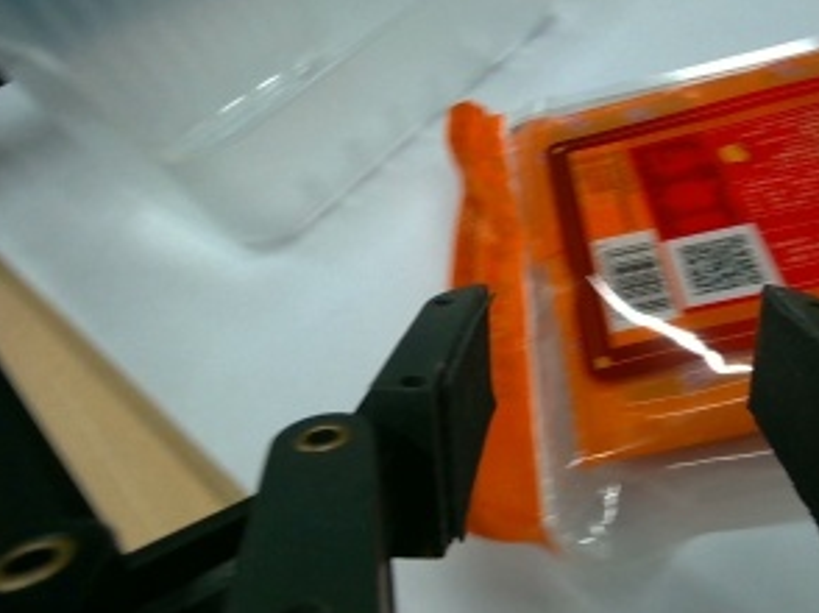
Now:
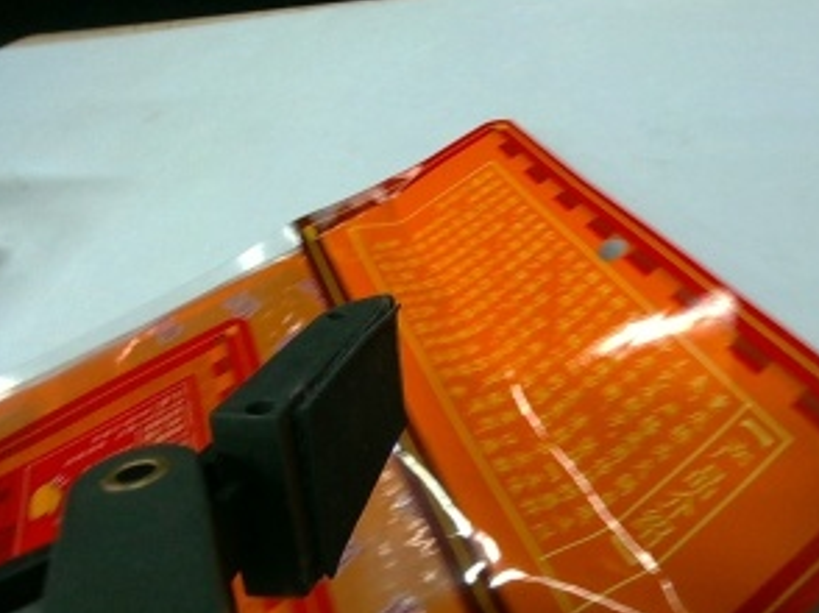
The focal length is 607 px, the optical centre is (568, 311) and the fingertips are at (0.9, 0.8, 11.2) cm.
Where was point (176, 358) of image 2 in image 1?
[808, 87]
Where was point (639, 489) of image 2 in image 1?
out of view
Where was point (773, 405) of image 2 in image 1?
out of view
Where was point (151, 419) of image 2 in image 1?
[805, 121]
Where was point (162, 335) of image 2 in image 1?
[785, 72]
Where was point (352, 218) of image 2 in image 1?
out of view
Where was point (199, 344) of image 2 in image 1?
out of view
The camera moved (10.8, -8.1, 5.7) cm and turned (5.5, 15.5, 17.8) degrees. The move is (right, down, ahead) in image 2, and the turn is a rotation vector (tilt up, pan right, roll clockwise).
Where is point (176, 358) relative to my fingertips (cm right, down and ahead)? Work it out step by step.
Same point in image 1: (808, 87)
Lens distortion: small
Without the rotation = (808, 87) rotated by (-5.5, -15.5, -17.8) degrees = (567, 127)
Disparity in x = 567 - 176 = 391 px
Pixels from centre = 567 - 568 = -1 px
Depth = (focal length * move right - pixels from centre * move ahead) / disparity = (607 * 10.8 - (-1) * 5.7) / 391 = (6555.6 - (-5.7)) / 391 = 6561.3 / 391 = 16.8 cm
Right of the camera ~ -11.0 cm
Down from the camera ~ 1.3 cm
Offset = (right, down, depth) - fingertips = (-11.0, 1.3, 16.8) - (0.9, 0.8, 11.2) = (-11.9, 0.5, 5.6) cm
Would the fingertips close on that exact spot? no
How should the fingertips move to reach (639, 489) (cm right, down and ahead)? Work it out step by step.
Same point in image 1: out of view, so can't triangulate
Estimated depth ~ 12.4 cm
Right of the camera = (x - centre x) * depth / focal length = (639 - 568) * 12.4 / 607 = 1.5 cm
Down from the camera = (y - centre y) * depth / focal length = (489 - 311) * 12.4 / 607 = 3.6 cm
Offset = (right, down, depth) - fingertips = (1.5, 3.6, 12.4) - (0.9, 0.8, 11.2) = (0.6, 2.8, 1.2) cm
Would the fingertips close on that exact spot? no
